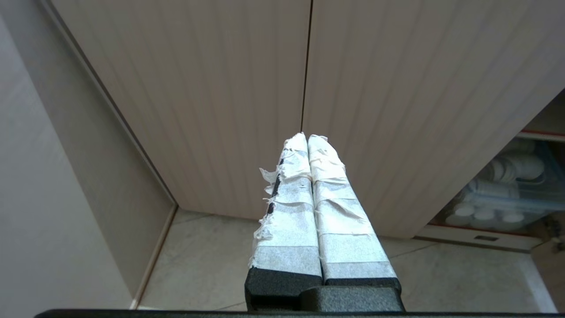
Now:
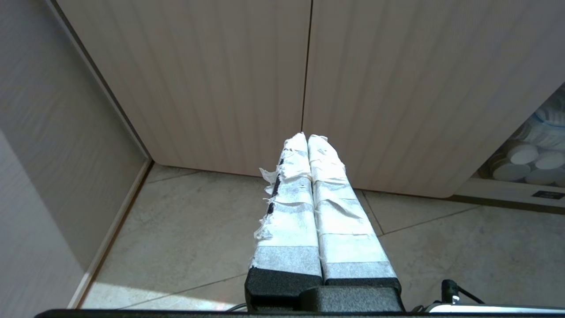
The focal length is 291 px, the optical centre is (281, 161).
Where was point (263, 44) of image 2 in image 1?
[268, 150]
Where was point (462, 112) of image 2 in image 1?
[409, 191]
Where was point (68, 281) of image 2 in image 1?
[123, 307]
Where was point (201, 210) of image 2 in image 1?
[218, 247]
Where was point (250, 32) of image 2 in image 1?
[260, 144]
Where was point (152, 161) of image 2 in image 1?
[177, 206]
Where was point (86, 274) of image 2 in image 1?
[134, 300]
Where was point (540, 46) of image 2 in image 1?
[450, 162]
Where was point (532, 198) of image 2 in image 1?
[475, 240]
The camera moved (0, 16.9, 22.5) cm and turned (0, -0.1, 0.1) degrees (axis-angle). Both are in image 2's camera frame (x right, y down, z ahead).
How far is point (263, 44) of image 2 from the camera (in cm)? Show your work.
In image 1: (268, 150)
Lens distortion: small
Without the rotation = (268, 150) rotated by (0, 0.1, -0.1) degrees = (268, 150)
Parallax in y = 150 - 44 = 106 px
Pixels from centre = 150 - 161 = -11 px
Depth = (focal length * move down - pixels from centre * move ahead) / parallax = (291 * 16.9 - (-11) * 22.5) / 106 = (4917.9 - (-247.5)) / 106 = 5165.4 / 106 = 48.7 cm
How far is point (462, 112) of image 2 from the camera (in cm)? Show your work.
In image 1: (409, 191)
Lens distortion: small
Without the rotation = (409, 191) rotated by (0, 0.1, -0.1) degrees = (410, 191)
Parallax in y = 191 - 112 = 79 px
Pixels from centre = 191 - 161 = 30 px
Depth = (focal length * move down - pixels from centre * move ahead) / parallax = (291 * 16.9 - 30 * 22.5) / 79 = (4917.9 - 675) / 79 = 4242.9 / 79 = 53.7 cm
